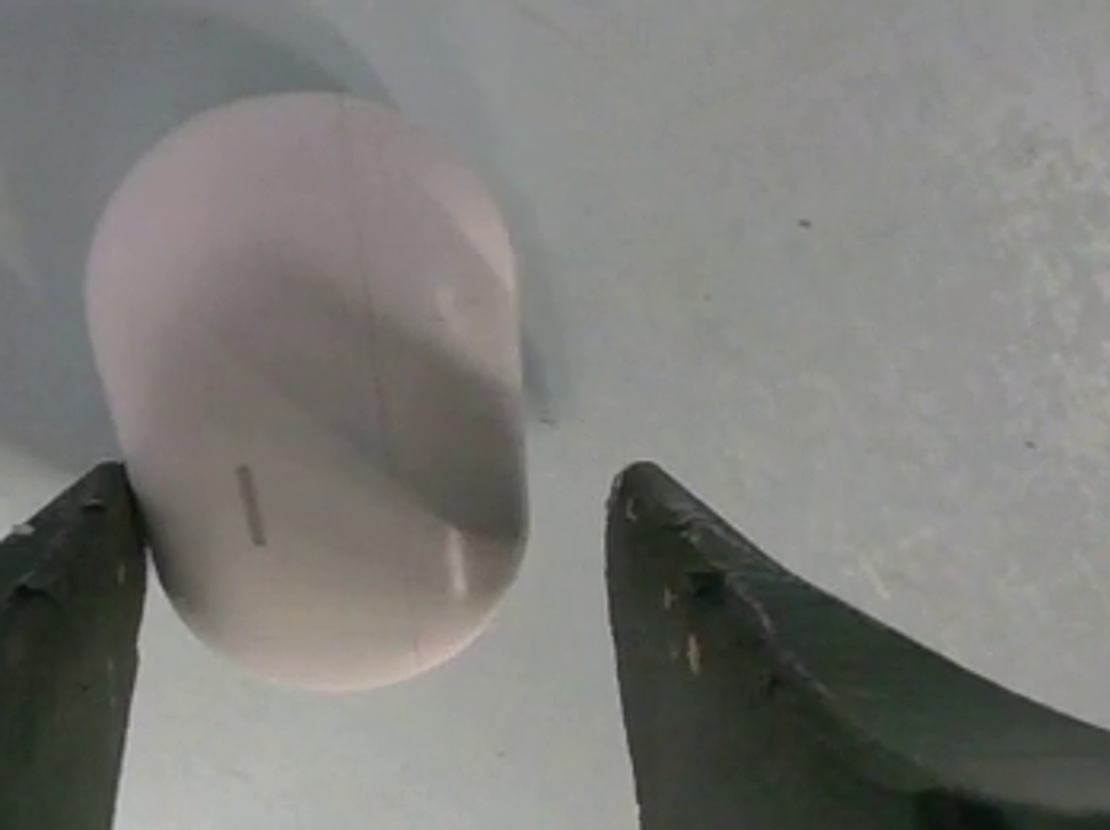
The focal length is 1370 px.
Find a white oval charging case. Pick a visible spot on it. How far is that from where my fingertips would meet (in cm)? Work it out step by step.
Where the fingertips would meet: pixel (376, 499), depth ≈ 14.9 cm
White oval charging case: pixel (306, 386), depth ≈ 12.9 cm
Ahead = object depth - fingertip depth = 12.9 - 14.9 = -2.0 cm
Right of the fingertips ≈ -0.6 cm
Down from the fingertips ≈ -1.3 cm
Distance = sqrt(ahead^2 + right^2 + down^2) = sqrt((-2.0)^2 + (-0.6)^2 + (-1.3)^2) = 2.5 cm
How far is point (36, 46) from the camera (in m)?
0.126
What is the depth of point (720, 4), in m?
0.130
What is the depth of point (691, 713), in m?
0.109
